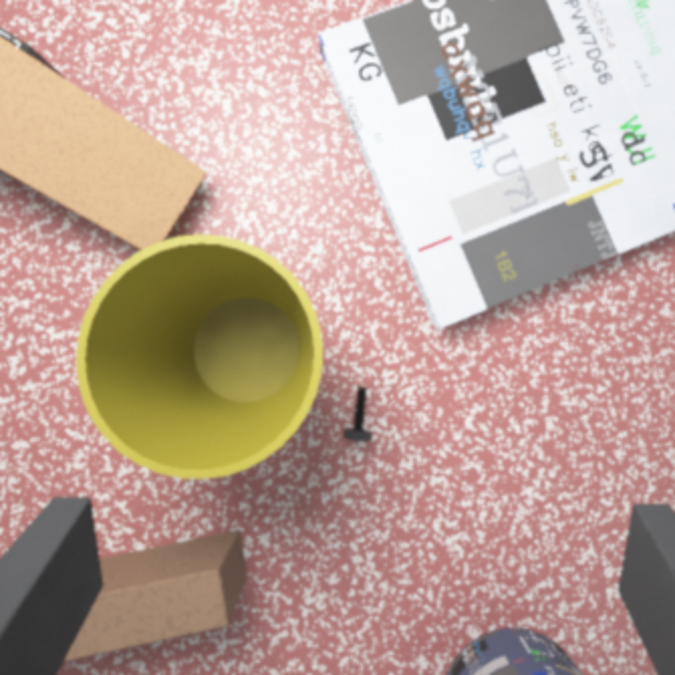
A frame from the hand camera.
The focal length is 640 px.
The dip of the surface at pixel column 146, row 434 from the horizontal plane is 83 degrees.
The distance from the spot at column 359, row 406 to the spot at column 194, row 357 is 88 mm.
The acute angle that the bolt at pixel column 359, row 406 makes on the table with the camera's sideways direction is 84 degrees.
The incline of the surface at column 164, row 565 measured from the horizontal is 90 degrees.
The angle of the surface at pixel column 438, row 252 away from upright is 90 degrees.
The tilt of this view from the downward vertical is 1 degree.
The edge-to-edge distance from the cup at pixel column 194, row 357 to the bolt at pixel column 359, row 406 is 29 mm.
